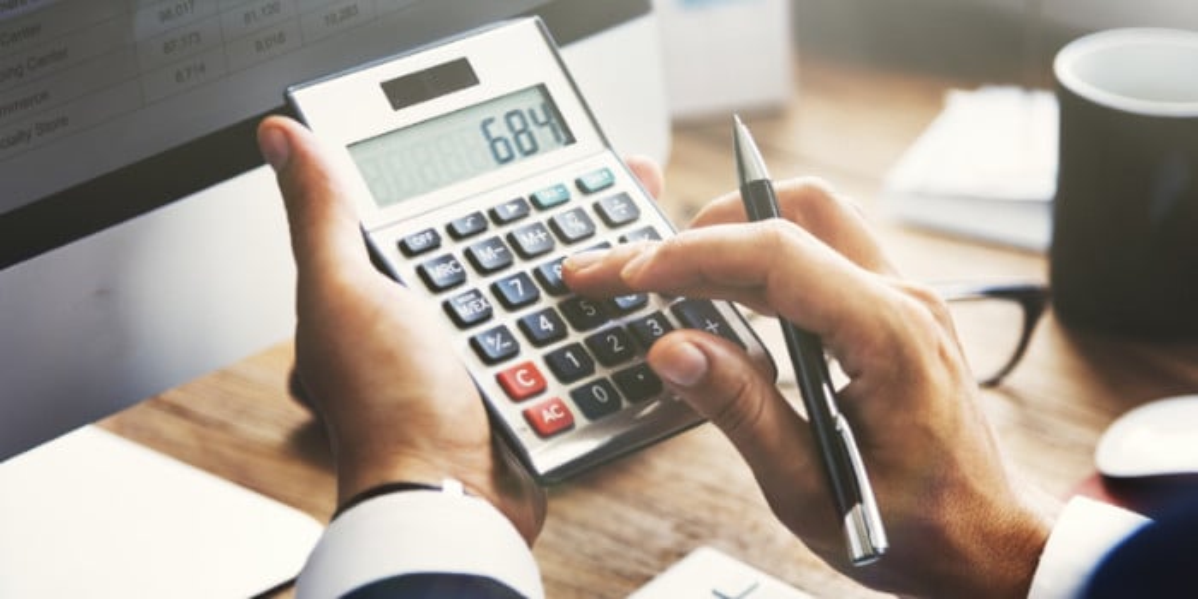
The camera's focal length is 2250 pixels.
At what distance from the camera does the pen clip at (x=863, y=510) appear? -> The depth is 61.7cm.
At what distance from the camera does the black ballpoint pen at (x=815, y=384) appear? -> The depth is 63.4cm.
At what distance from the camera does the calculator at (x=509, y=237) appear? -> The depth is 68.6cm.
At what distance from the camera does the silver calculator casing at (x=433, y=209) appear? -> The depth is 68.8cm.
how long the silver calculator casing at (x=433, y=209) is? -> About 13.8cm, I think.
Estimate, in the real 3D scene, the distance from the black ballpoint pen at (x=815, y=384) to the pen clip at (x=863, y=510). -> About 4.0cm apart.
